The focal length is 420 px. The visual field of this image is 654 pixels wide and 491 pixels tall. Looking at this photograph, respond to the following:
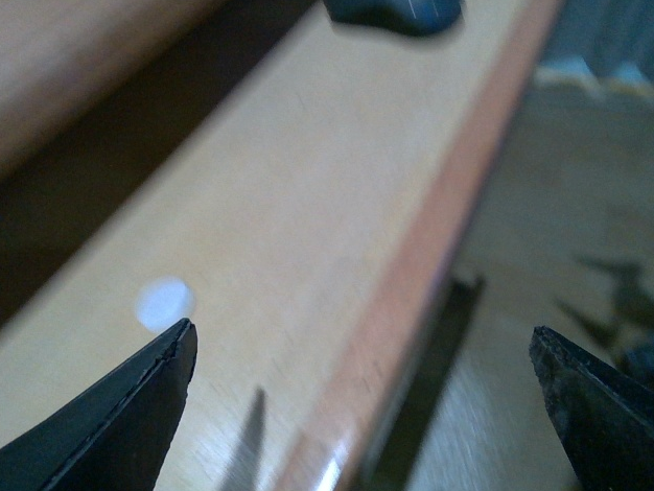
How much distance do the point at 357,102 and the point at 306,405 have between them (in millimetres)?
167

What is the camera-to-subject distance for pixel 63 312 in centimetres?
17.9

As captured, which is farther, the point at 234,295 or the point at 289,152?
the point at 289,152

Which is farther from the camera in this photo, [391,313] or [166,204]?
[166,204]

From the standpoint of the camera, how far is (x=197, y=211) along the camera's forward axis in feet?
0.672

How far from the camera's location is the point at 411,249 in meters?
0.173

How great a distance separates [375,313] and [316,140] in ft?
0.358

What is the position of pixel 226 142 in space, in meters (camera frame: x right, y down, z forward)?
(-0.056, -0.057, 0.232)

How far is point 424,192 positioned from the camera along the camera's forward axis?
0.628 ft

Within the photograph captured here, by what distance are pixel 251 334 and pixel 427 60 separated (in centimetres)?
19.2

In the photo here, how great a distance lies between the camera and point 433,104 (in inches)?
8.92

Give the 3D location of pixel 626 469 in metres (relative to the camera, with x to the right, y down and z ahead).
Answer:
(0.053, 0.040, 0.073)

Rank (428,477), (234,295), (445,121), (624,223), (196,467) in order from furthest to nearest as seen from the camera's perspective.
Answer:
(624,223), (428,477), (445,121), (234,295), (196,467)

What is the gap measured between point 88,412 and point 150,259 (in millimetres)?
132

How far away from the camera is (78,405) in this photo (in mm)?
69

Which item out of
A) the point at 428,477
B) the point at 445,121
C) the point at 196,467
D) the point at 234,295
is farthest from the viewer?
the point at 428,477

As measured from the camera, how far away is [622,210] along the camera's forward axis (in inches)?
35.39

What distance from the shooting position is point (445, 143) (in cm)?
20.8

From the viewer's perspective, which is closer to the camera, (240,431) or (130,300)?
(240,431)

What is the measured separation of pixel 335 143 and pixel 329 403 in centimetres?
13.4

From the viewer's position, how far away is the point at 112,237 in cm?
20.1

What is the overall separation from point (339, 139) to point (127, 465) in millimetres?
182

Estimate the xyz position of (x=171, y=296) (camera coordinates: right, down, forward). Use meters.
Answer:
(-0.066, 0.022, 0.178)
